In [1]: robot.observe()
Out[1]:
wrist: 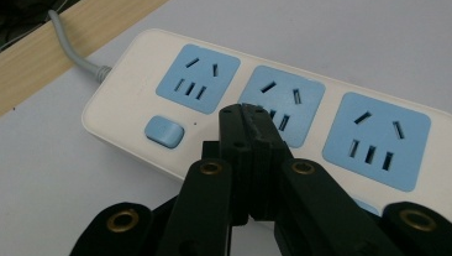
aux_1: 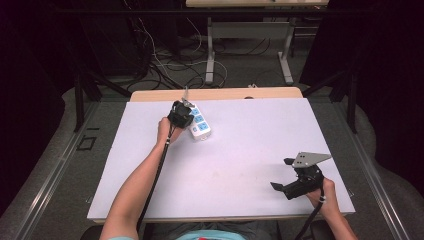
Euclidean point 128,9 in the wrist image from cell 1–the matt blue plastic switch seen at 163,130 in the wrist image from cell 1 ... 17.3 centimetres
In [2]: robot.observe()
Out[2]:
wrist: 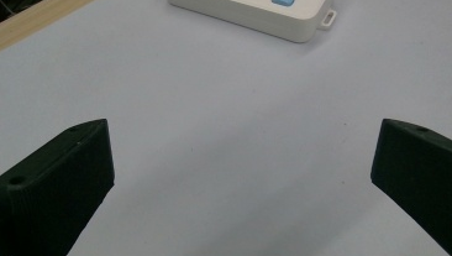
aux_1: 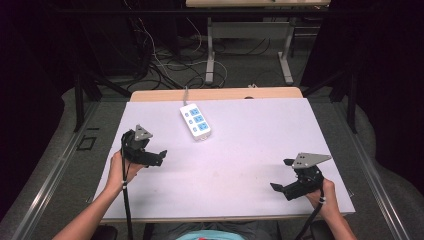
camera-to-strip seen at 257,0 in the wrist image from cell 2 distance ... 23.3 centimetres
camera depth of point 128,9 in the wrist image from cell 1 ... 24.2 centimetres
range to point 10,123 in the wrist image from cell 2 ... 25.0 centimetres
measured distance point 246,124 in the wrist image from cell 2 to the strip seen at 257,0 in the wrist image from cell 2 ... 11.1 centimetres
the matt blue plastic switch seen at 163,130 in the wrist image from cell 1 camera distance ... 12.3 centimetres
